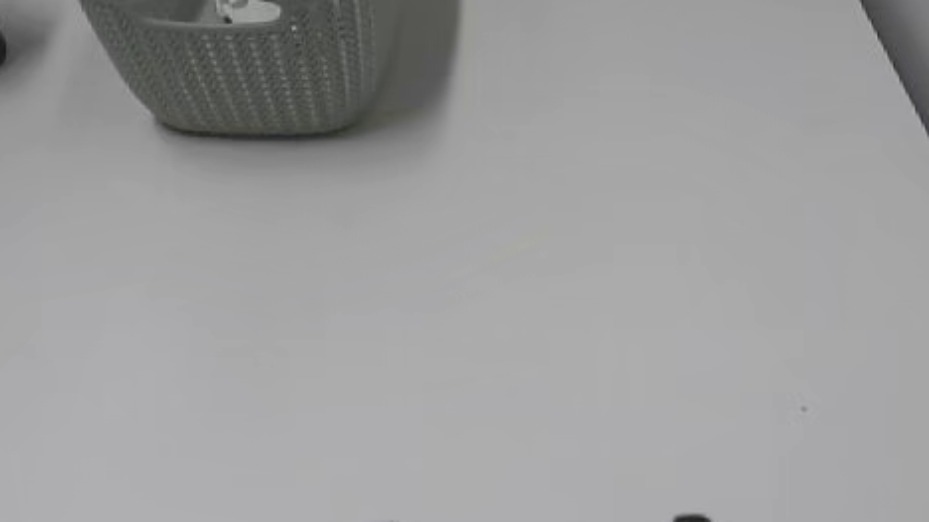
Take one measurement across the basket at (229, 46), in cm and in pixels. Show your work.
True span ≈ 14.0 cm
Opposite edges: (100, 41), (392, 41)
Span in the image = 392 - 100 = 292 px
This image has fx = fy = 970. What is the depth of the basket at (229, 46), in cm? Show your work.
Depth = focal length · true span / span in the image = 970 · 14.0 / 292 = 46.5 cm
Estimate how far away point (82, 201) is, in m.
0.489
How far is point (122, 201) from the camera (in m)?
0.489
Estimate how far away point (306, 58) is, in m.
0.474
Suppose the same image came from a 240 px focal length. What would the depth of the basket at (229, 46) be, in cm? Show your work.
Depth = focal length · true span / span in the image = 240 · 14.0 / 292 = 11.5 cm
